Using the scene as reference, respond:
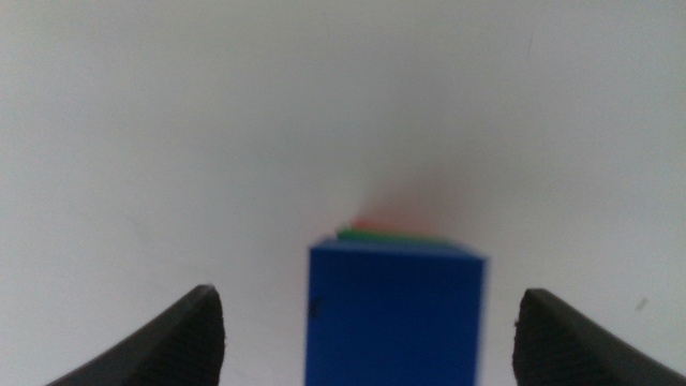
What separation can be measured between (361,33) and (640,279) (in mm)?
209

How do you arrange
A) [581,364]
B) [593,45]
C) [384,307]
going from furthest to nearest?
[593,45] > [384,307] > [581,364]

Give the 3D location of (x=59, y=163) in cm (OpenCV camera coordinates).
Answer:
(-16.2, -1.6, 27.8)

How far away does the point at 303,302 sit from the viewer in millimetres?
281

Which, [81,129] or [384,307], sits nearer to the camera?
[384,307]

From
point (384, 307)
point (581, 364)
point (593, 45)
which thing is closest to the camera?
point (581, 364)

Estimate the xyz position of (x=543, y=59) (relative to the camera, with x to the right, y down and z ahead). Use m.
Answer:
(0.113, -0.074, 0.274)

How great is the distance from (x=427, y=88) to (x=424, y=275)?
14.2 cm

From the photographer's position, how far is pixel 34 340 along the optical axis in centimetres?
27.9

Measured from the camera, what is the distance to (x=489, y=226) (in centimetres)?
27.5

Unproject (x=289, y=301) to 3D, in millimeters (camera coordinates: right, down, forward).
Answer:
(-31, 64, 281)

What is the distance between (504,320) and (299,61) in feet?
0.615

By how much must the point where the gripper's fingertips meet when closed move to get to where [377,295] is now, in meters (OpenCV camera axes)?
(0.005, 0.004, 0.048)

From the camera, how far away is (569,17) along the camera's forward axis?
27.3cm

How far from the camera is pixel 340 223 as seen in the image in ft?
0.921

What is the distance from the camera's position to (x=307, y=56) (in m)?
0.280

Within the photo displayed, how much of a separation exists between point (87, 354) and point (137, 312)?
1.46 inches

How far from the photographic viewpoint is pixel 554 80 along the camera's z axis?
27.4cm

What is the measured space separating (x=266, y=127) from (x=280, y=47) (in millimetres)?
46

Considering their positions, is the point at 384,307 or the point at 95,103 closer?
the point at 384,307

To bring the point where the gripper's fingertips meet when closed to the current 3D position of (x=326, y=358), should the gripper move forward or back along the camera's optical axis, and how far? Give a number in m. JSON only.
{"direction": "forward", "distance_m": 0.046}

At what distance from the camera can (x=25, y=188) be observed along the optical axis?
10.96 inches

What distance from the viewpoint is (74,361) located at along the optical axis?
0.914ft

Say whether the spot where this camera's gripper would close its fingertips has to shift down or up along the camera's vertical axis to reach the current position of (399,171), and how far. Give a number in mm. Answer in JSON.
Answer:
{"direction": "up", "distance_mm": 44}

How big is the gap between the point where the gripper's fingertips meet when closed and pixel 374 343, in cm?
5.1

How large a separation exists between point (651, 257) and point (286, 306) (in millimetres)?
207

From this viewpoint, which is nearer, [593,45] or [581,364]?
[581,364]
